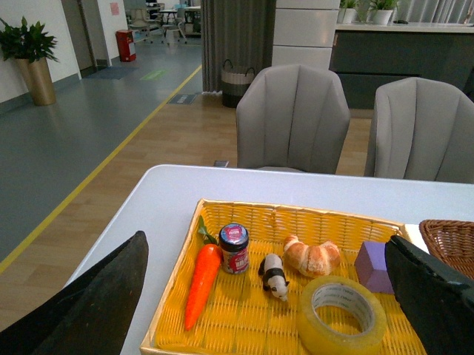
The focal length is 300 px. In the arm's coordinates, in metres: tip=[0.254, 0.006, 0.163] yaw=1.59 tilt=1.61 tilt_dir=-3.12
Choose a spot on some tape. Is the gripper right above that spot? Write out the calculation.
Tape: at (342, 313)
Going straight down, the gripper lands: below the image
Error right in the image ~ 0.161 m
Error up in the image ~ 0.219 m
Image right, in the arm's axes = (cos(yaw), sin(yaw)) = (cos(1.59), sin(1.59)) = (-0.019, 1.000)
Image up, in the arm's axes = (-sin(yaw), cos(yaw)) = (-1.000, -0.019)
Move = error right * image right + error up * image up = 0.161 * (-0.019, 1.000) + 0.219 * (-1.000, -0.019) = (-0.222, 0.157) m
Target = tip + move = (0.254, 0.006) + (-0.222, 0.157) = (0.032, 0.163) m
Length of the move = sqrt((-0.222)**2 + 0.157**2) = 0.272 m
Lined up (within 0.02 m)? 0.272 >= 0.02, so no
